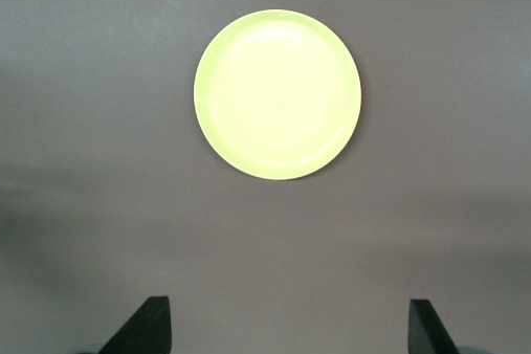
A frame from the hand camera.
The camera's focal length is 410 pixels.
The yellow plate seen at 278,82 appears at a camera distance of 0.452 m.
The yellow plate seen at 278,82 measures 0.185 m across.
